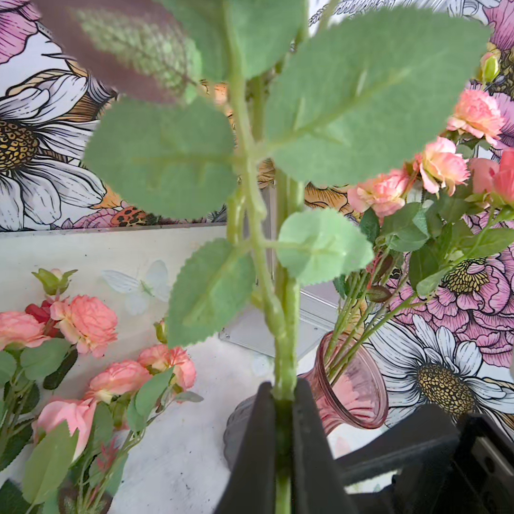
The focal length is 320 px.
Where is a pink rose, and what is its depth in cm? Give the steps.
Position in the image: (86, 321)
Edges: (68, 302), (108, 344)
Size in the image = sqrt((108 - 68)**2 + (344 - 302)**2) = 58 px
Real size ~ 6.3 cm
Distance from the camera = focal length * real size / size in the image = 320 * 6.3 / 58 = 34.8 cm
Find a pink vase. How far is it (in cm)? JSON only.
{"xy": [355, 394], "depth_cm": 37.1}
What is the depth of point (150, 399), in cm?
36.0
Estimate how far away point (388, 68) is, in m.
0.065
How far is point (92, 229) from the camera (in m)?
0.548
